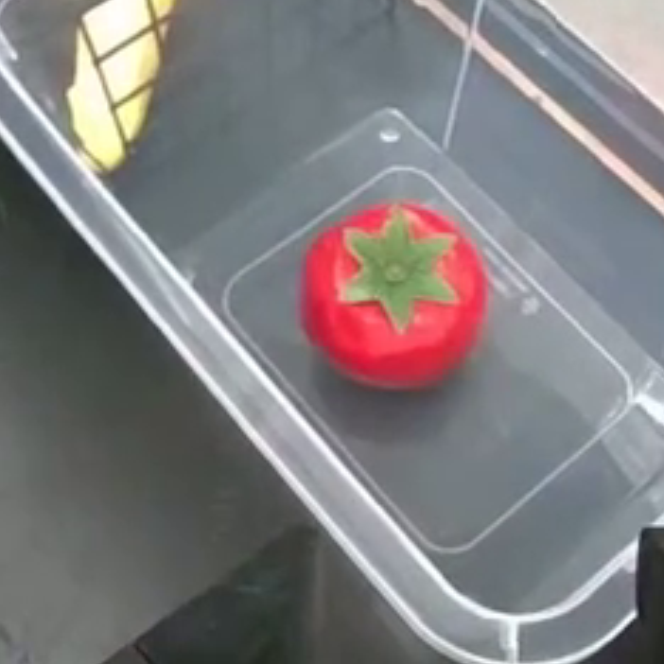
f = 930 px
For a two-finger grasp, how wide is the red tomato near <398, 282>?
Looks like 0.067 m.
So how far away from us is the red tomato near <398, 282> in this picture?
The depth is 0.328 m.
